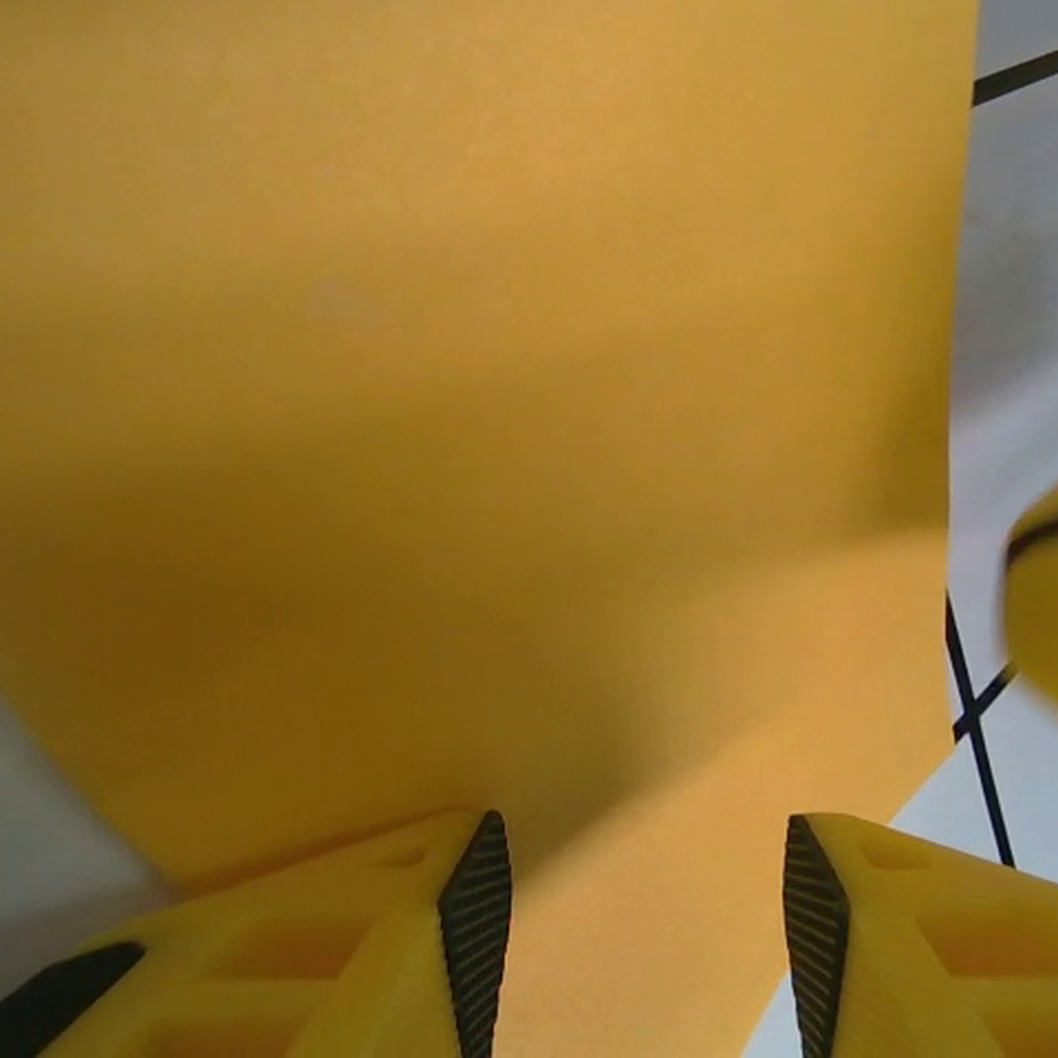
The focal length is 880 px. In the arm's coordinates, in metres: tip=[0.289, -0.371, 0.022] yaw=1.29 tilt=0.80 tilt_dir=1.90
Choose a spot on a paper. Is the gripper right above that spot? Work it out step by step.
Paper: at (483, 397)
Where the gripper would land: (577, 819)
Error right in the image ≈ -0.016 m
Error up in the image ≈ 0.048 m
Image right, in the arm's axes = (cos(yaw), sin(yaw)) = (cos(1.29), sin(1.29)) = (0.277, 0.961)
Image up, in the arm's axes = (-sin(yaw), cos(yaw)) = (-0.961, 0.277)
Move = error right × image right + error up × image up = -0.016 × (0.277, 0.961) + 0.048 × (-0.961, 0.277) = (-0.051, -0.002) m
Target = tip + move = (0.289, -0.371) + (-0.051, -0.002) = (0.238, -0.373) m
Distance to move = √((-0.051)² + (-0.002)²) = 0.051 m
Lined up (within 0.02 m)? 0.051 ≥ 0.02, so no
